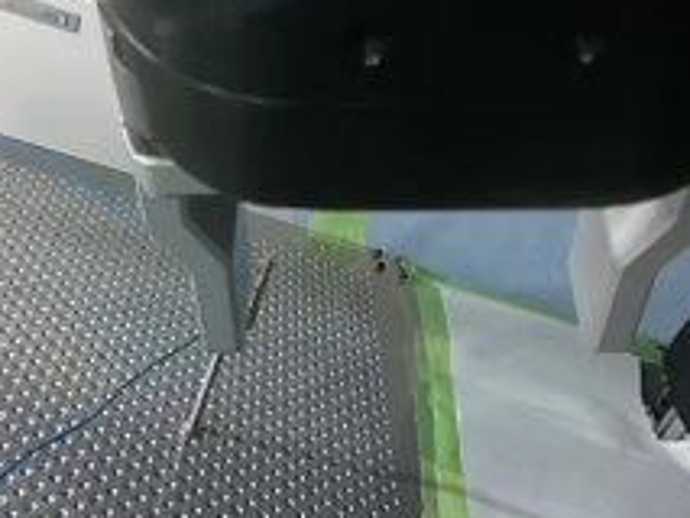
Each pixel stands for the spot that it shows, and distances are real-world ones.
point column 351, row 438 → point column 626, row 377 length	45.1 cm
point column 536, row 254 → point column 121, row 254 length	61.5 cm
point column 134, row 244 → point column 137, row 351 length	17.1 cm
